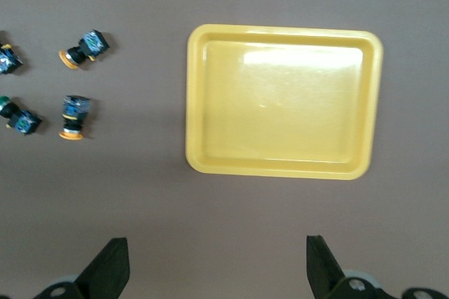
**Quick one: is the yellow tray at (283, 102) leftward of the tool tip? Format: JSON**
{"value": false}

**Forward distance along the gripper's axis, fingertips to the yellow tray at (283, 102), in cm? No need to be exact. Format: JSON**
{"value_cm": 40}

